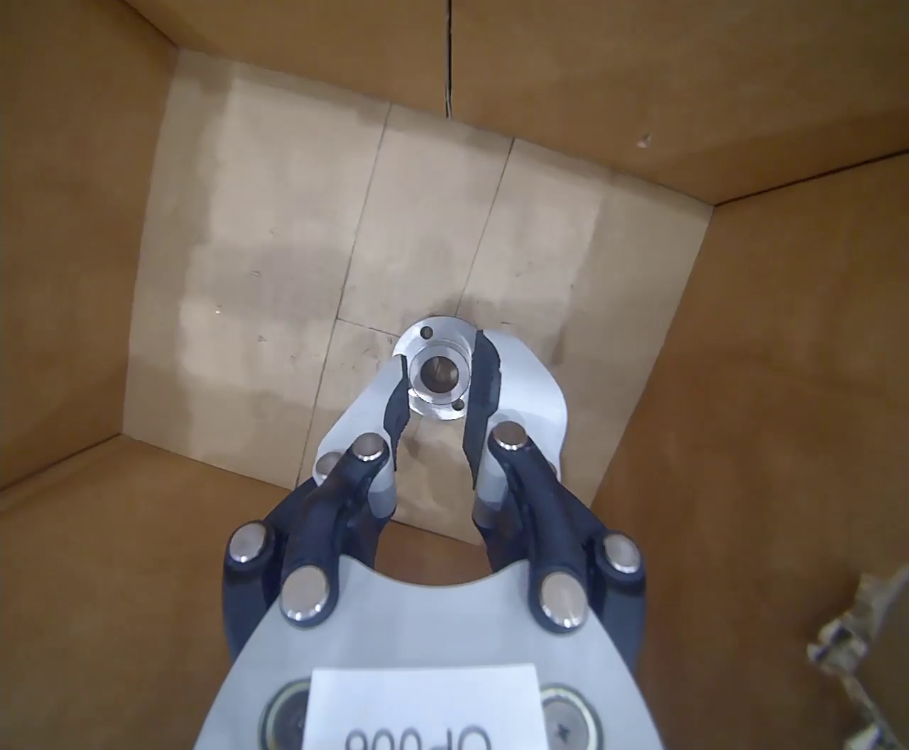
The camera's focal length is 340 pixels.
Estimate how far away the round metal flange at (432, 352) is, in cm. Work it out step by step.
Real size ~ 5.4 cm
Opposite edges: (426, 416), (437, 316)
Size in the image = sqrt((437 - 426)**2 + (416 - 316)**2) = 101 px
Distance from the camera = focal length * real size / size in the image = 340 * 5.4 / 101 = 18.2 cm
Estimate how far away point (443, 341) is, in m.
0.18
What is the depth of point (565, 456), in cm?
19.9
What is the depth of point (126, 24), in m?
0.13
